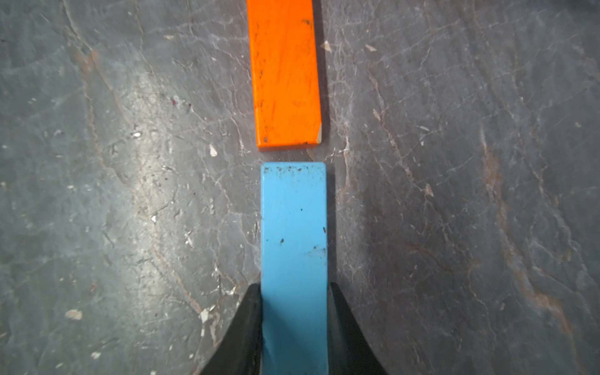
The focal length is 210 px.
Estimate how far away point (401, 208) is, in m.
0.111
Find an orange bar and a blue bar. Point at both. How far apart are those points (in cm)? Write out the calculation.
Orange bar: pixel (286, 75), depth ≈ 9.2 cm
Blue bar: pixel (293, 221), depth ≈ 8.9 cm
Gap across the image ≈ 5.9 cm
Depth gap = 9.2 − 8.9 = 0.3 cm
Total distance = √(gap across the image² + depth gap²) = √(5.9² + 0.3²) = 5.9 cm
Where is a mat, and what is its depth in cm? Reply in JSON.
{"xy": [129, 194], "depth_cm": 9.5}
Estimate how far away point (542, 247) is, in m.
0.120
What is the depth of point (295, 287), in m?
0.088
